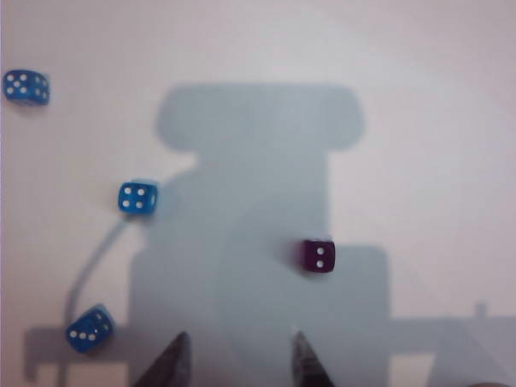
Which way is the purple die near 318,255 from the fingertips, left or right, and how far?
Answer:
Around 0.023 m to the right.
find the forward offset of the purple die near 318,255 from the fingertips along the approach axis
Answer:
Around 0.049 m to go.
